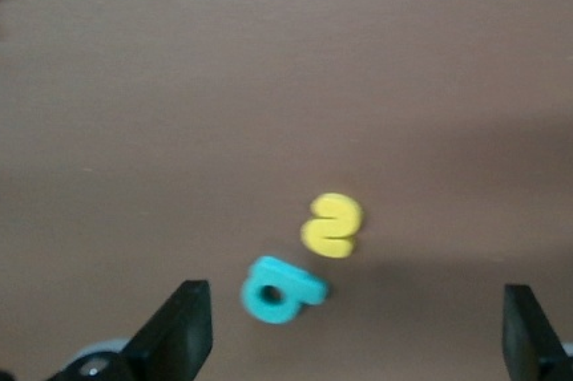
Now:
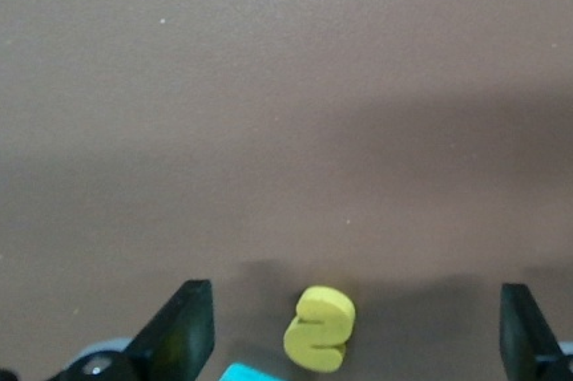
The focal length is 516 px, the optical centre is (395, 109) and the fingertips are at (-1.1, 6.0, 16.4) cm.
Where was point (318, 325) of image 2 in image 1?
[328, 220]
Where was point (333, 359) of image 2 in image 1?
[342, 246]
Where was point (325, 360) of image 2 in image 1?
[335, 248]
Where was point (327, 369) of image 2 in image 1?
[338, 255]
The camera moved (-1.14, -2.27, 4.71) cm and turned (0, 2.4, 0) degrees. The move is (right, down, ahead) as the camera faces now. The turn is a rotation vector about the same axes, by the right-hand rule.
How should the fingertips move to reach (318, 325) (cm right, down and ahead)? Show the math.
Same point in image 1: (328, 220)
Lens distortion: small
With the camera's turn undone = (328, 220) rotated by (0, -2.4, 0) degrees = (306, 221)
Disparity in y = 221 - 325 = -104 px
Pixels from centre = 221 - 109 = 112 px
Depth = (focal length * move down - pixels from centre * move ahead) / disparity = (516 * (-2.27) - 112 * 4.71) / (-104) = (-1171.32 - 527.52) / (-104) = -1698.84 / (-104) = 16.3 cm
Right of the camera = (x - centre x) * depth / focal length = (318 - 395) * 16.3 / 516 = -2.4 cm
Down from the camera = (y - centre y) * depth / focal length = (325 - 109) * 16.3 / 516 = 6.8 cm
From the fingertips = (right, down, depth) - fingertips = (-2.4, 6.8, 16.3) - (-1.1, 6.0, 16.4) = (-1.3, 0.8, -0.1) cm
If I closed now, would that point be between the fingertips? yes
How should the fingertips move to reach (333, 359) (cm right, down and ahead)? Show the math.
Same point in image 1: (342, 246)
Lens distortion: small
With the camera's turn undone = (342, 246) rotated by (0, -2.4, 0) degrees = (320, 247)
Disparity in y = 247 - 359 = -112 px
Pixels from centre = 247 - 109 = 138 px
Depth = (focal length * move down - pixels from centre * move ahead) / disparity = (516 * (-2.27) - 138 * 4.71) / (-112) = (-1171.32 - 649.98) / (-112) = -1821.3 / (-112) = 16.3 cm
Right of the camera = (x - centre x) * depth / focal length = (333 - 395) * 16.3 / 516 = -2.0 cm
Down from the camera = (y - centre y) * depth / focal length = (359 - 109) * 16.3 / 516 = 7.9 cm
From the fingertips = (right, down, depth) - fingertips = (-2.0, 7.9, 16.3) - (-1.1, 6.0, 16.4) = (-0.9, 1.9, -0.1) cm
If I closed now, would that point be between the fingertips? no
